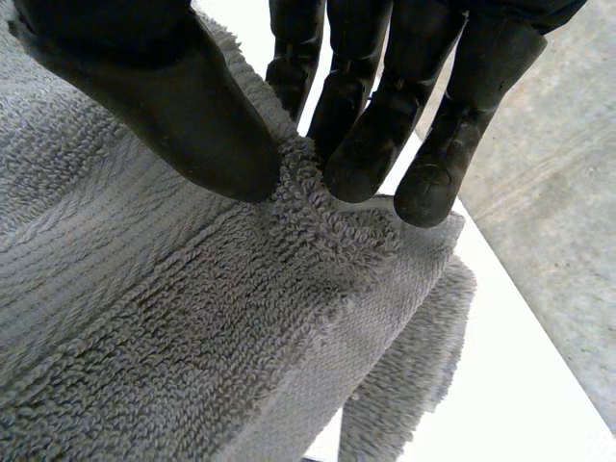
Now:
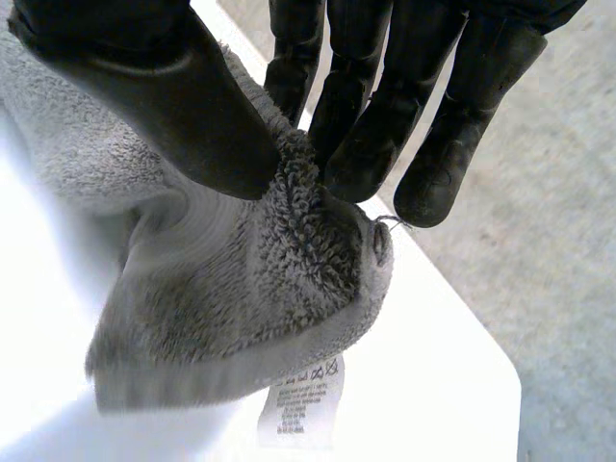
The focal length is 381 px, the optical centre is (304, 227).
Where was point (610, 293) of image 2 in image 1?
out of view
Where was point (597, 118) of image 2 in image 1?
out of view
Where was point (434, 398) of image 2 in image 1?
out of view
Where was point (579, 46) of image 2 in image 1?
out of view
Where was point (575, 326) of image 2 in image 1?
out of view
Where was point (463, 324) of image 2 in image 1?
out of view
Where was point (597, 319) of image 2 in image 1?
out of view
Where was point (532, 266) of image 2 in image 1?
out of view
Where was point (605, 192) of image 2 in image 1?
out of view
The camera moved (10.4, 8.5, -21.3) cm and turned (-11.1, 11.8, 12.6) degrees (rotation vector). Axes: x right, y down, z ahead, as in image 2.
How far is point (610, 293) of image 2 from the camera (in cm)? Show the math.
Match in image 1: out of view, so can't triangulate
Depth by eye: about 58.2 cm
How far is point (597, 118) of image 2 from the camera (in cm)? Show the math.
Match in image 1: out of view, so can't triangulate
Depth by eye: about 54.2 cm
